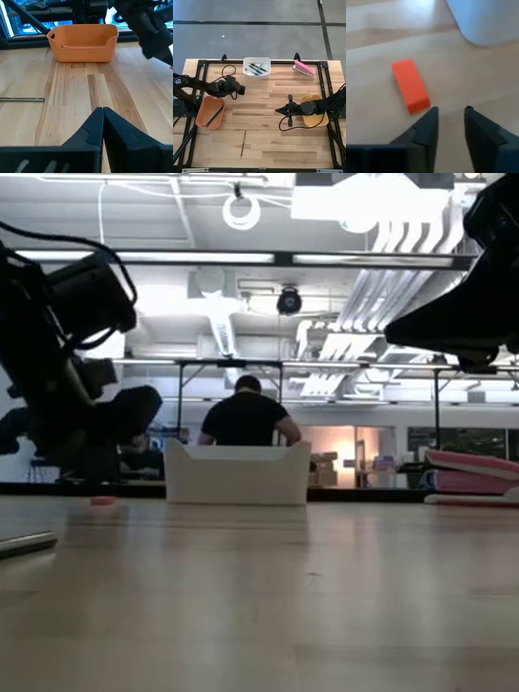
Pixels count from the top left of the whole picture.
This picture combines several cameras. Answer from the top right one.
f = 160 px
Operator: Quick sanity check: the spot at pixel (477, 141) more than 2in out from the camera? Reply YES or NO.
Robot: YES
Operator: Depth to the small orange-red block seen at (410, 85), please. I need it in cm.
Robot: 13.6
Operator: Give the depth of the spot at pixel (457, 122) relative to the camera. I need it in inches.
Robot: 5.1
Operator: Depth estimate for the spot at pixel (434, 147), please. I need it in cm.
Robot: 8.4
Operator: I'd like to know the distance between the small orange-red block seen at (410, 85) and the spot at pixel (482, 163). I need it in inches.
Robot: 3.3
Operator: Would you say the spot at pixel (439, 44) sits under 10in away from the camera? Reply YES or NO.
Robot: YES
